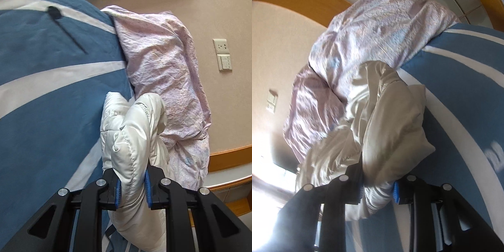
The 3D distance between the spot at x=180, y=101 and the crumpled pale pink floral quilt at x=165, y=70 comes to 13.6 centimetres.
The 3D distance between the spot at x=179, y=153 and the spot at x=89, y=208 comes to 63.0 centimetres.
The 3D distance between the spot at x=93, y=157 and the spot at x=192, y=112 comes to 46.4 centimetres.
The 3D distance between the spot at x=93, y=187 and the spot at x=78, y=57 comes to 21.1 centimetres.
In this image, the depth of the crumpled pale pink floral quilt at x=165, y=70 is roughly 40.5 centimetres.
